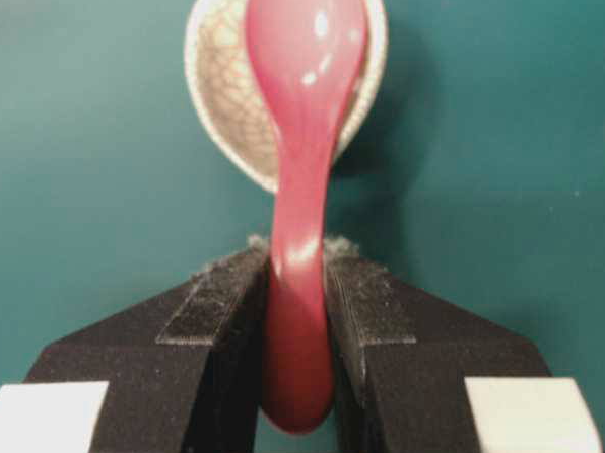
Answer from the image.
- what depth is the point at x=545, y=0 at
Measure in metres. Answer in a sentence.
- The distance between the lens and the point at x=545, y=0 is 0.230 metres.
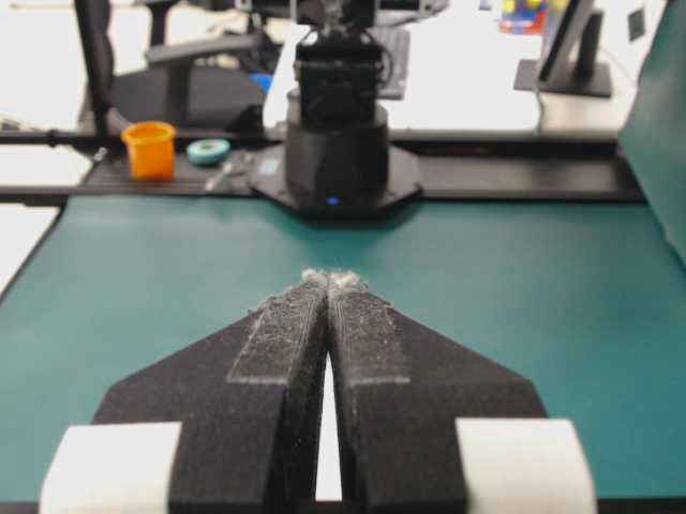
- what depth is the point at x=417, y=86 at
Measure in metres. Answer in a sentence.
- The distance between the lens and the point at x=417, y=86 is 1.219 metres.
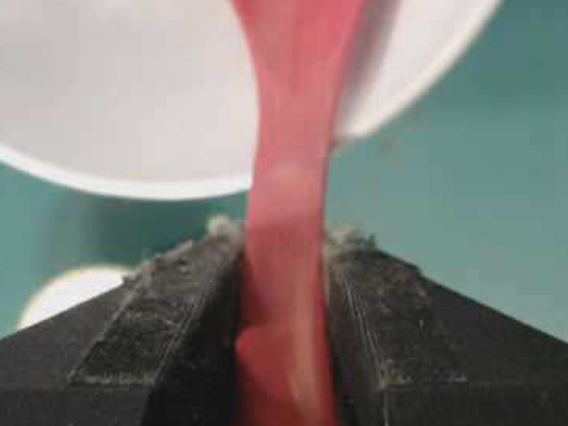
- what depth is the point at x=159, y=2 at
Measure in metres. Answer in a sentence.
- The distance between the lens and the point at x=159, y=2 is 0.219 metres.
